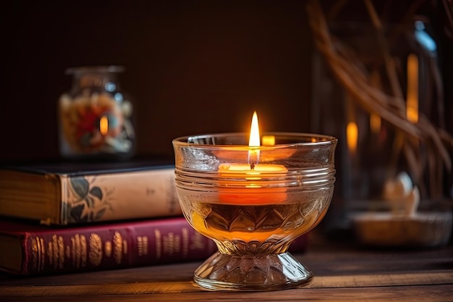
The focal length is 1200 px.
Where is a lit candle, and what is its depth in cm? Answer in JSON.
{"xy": [250, 177], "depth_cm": 72.4}
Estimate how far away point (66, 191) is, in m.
0.800
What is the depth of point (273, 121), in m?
1.026
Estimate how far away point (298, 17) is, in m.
1.024
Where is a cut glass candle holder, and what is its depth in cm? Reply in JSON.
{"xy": [254, 203], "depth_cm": 72.4}
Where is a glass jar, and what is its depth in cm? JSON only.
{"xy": [95, 116], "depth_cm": 90.6}
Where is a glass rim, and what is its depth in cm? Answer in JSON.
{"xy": [282, 135], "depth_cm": 81.3}
